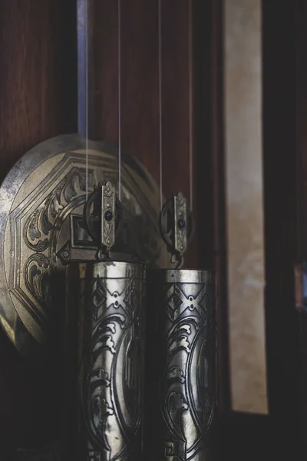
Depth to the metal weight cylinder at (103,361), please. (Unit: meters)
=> I'd say 0.838 meters.
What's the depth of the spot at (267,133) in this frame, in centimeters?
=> Depth: 112.2 centimeters.
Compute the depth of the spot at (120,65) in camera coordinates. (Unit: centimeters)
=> 105.8 centimeters from the camera.
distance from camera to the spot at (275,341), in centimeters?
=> Somewhere near 109.7 centimeters.
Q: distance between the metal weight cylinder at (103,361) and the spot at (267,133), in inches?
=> Best guess: 15.4 inches.
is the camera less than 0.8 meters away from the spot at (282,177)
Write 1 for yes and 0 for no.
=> 0
